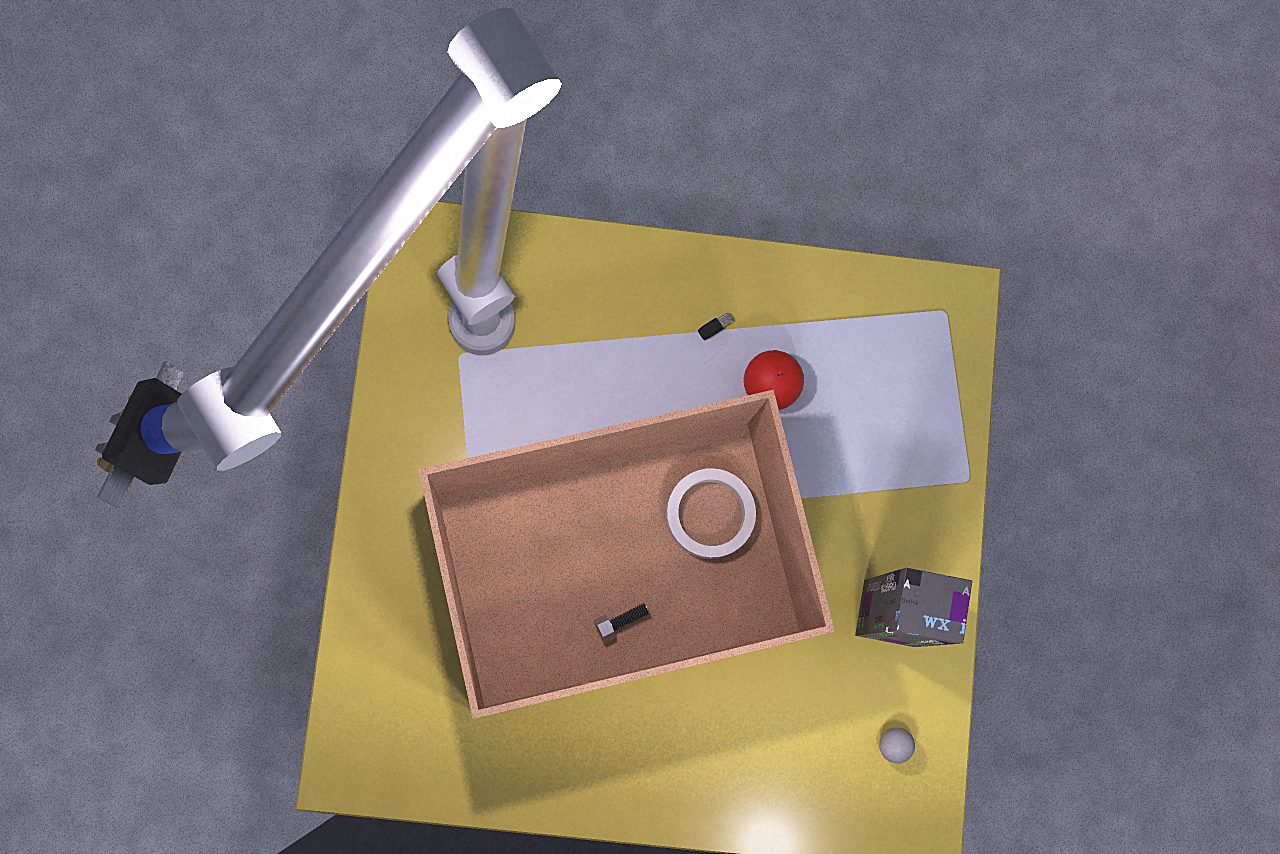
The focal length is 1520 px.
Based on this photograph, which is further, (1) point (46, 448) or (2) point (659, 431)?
(1) point (46, 448)

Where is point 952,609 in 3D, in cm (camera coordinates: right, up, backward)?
(31.8, -18.5, -154.0)

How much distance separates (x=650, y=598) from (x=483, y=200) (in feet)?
1.97

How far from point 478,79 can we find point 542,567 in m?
0.77

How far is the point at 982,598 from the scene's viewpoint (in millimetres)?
2693

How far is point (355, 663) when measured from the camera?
1.70 meters

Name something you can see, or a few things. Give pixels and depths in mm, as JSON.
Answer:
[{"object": "ball", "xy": [897, 745], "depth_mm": 1679}]

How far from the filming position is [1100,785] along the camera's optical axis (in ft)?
8.70

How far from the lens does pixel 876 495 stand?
1.76 meters

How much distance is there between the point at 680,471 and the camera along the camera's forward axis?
1748 millimetres

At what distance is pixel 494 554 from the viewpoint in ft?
5.64

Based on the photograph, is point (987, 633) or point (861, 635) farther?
point (987, 633)

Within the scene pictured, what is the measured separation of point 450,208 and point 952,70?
1.40m

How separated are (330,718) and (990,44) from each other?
187.3cm

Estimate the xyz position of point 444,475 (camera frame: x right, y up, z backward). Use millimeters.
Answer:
(-206, -51, -1598)

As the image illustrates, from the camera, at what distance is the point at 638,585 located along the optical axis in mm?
1723

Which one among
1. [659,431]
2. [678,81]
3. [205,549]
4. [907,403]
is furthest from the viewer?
[678,81]

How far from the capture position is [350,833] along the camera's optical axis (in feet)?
6.24
